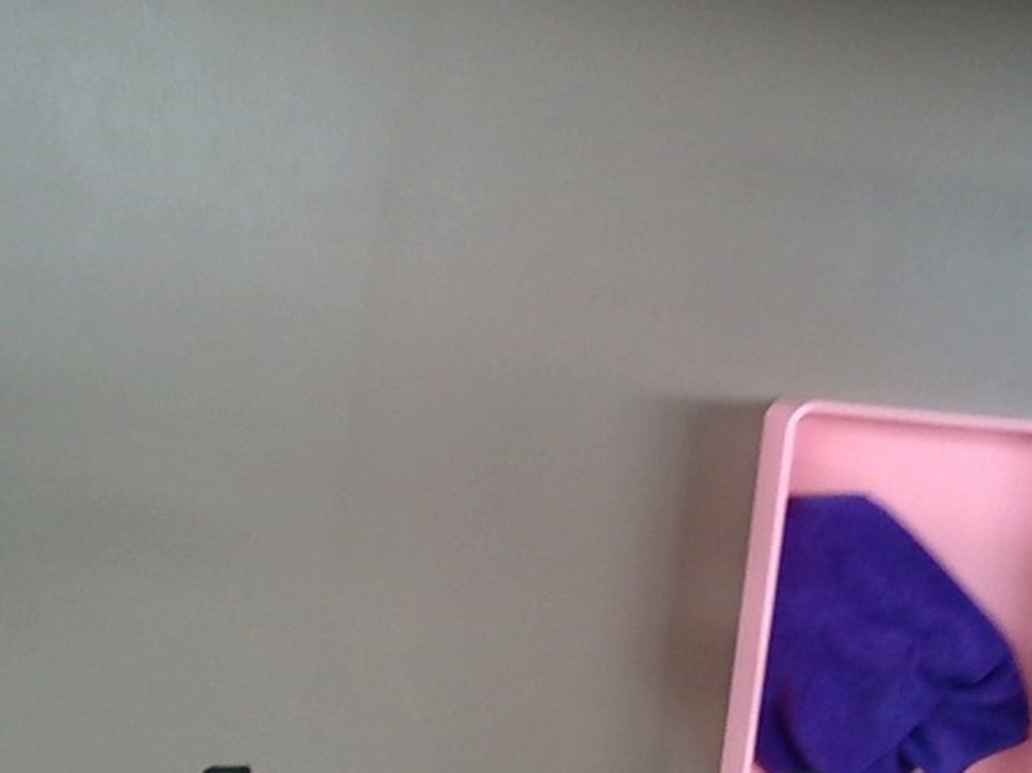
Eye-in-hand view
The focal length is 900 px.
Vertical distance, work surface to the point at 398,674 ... 0.0 centimeters
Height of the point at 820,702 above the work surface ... 3.0 centimeters
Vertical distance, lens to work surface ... 58.2 centimeters
